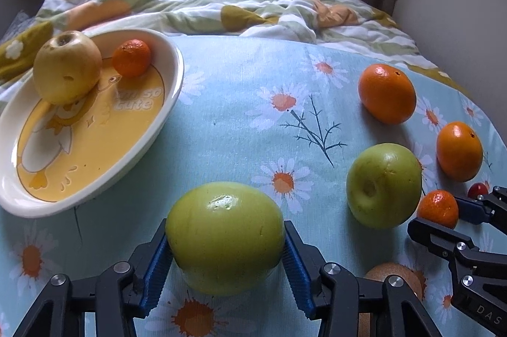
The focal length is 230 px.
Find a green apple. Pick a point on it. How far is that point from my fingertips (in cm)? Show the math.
Where the fingertips would meet: pixel (227, 225), depth ≈ 13.1 cm
Green apple: pixel (224, 229), depth ≈ 8.1 cm
Forward = object depth - fingertip depth = 8.1 - 13.1 = -5.0 cm
Right of the fingertips ≈ -0.1 cm
Down from the fingertips ≈ -1.1 cm
Total distance = √(forward² + right² + down²) = √((-5.0)² + (-0.1)² + (-1.1)²) = 5.1 cm
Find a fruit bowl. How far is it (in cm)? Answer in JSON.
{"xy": [55, 158], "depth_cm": 14.8}
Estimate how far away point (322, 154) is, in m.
0.155
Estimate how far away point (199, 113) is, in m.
0.173
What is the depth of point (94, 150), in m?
0.150
